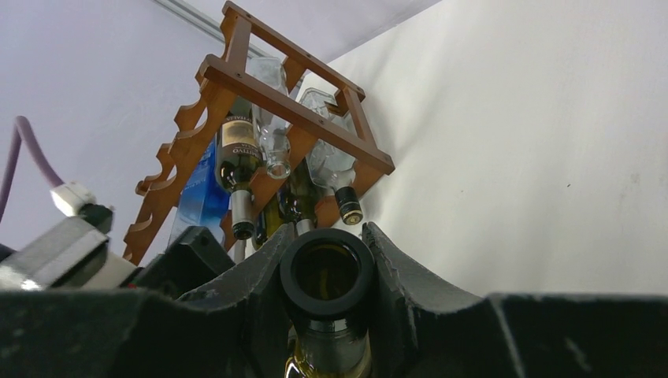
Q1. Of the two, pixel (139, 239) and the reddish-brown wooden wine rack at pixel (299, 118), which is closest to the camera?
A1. The reddish-brown wooden wine rack at pixel (299, 118).

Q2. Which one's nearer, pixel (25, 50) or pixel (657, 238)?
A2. Pixel (657, 238).

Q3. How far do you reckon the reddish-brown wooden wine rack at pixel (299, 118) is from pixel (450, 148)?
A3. Around 179 millimeters.

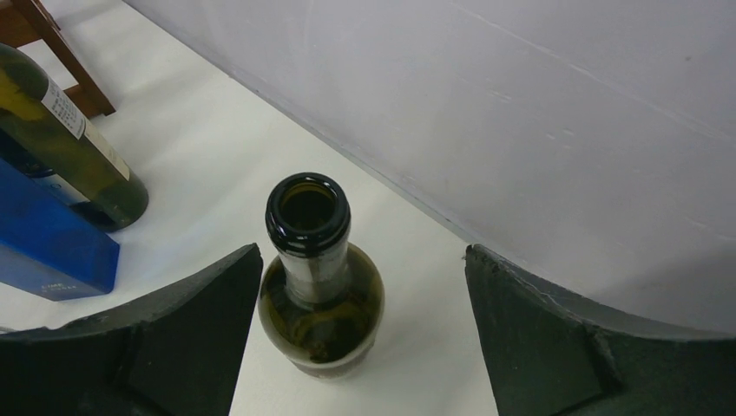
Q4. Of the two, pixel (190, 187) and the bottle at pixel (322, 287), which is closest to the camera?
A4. The bottle at pixel (322, 287).

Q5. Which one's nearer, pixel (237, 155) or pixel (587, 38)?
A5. Pixel (587, 38).

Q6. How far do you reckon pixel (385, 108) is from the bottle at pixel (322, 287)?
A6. Around 287 millimeters.

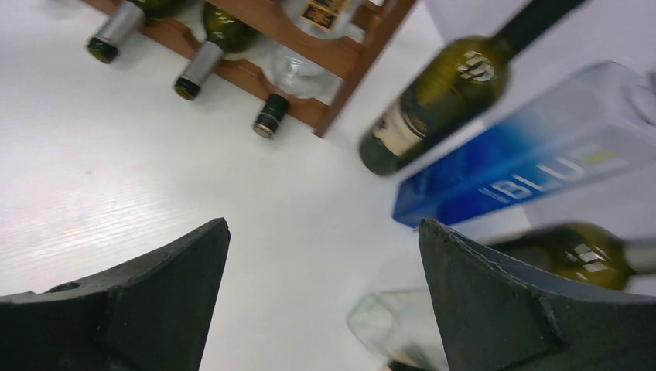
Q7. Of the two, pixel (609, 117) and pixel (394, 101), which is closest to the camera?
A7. Pixel (609, 117).

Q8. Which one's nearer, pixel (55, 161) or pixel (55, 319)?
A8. Pixel (55, 319).

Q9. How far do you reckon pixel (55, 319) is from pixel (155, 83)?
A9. Around 409 millimeters.

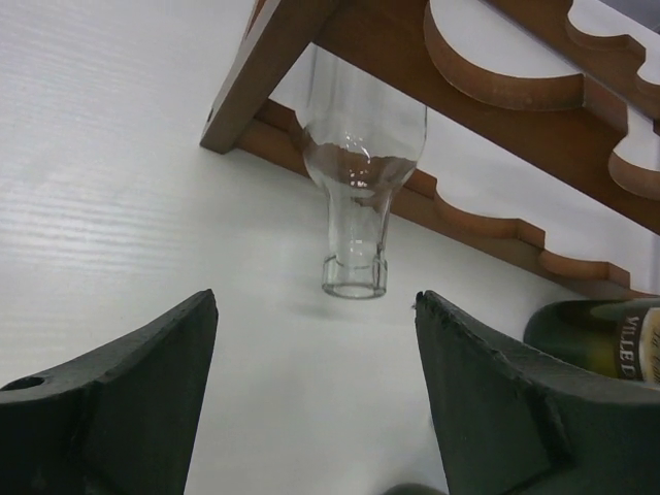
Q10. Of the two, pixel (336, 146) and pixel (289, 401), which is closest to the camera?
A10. Pixel (336, 146).

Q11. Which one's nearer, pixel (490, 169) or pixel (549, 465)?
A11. Pixel (549, 465).

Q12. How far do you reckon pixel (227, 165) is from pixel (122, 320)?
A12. Around 100 millimeters.

